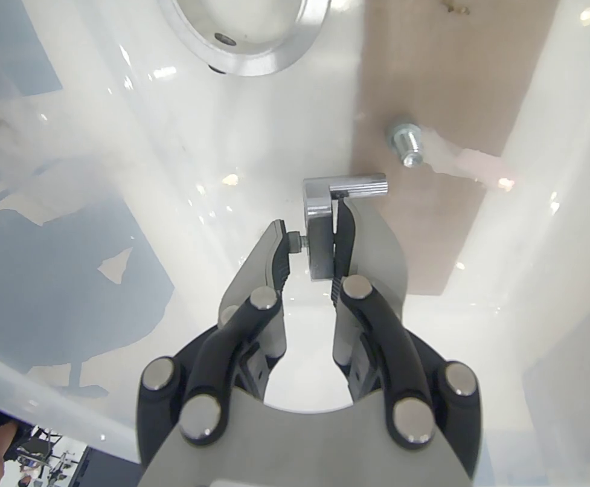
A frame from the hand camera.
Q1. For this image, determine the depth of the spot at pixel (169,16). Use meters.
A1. 0.079 m.

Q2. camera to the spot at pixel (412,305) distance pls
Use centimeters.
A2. 19.4 cm.

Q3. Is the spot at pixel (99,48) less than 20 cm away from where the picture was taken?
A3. Yes.

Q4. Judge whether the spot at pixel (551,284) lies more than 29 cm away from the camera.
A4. No.

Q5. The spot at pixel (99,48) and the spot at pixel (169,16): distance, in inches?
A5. 1.3 in.

